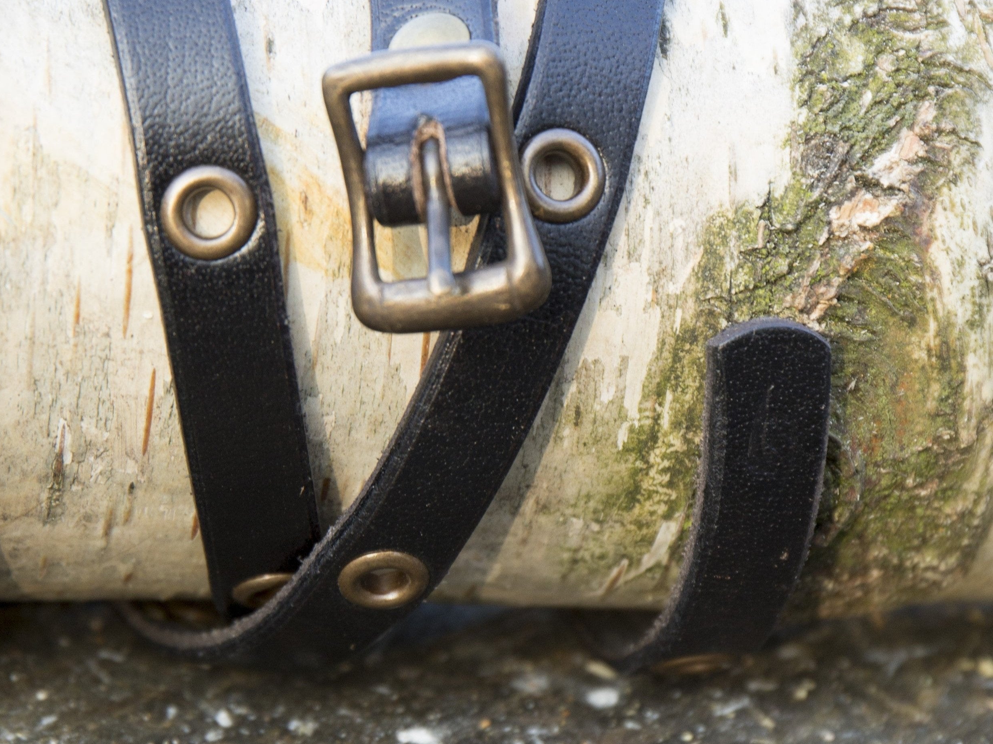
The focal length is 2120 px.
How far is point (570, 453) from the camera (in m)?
0.22
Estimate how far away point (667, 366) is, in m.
0.22
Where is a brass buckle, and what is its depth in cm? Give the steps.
Pixel: (438, 282)
Edges: (404, 50), (465, 325)
Size in the image = sqrt((465 - 404)^2 + (325 - 50)^2) = 282 px
Actual size ≈ 2.6 cm
Depth = focal length * actual size / size in the image = 2120 * 2.6 / 282 = 19.5 cm
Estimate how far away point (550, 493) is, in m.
0.22
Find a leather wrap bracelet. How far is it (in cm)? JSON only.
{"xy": [231, 218], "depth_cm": 20.7}
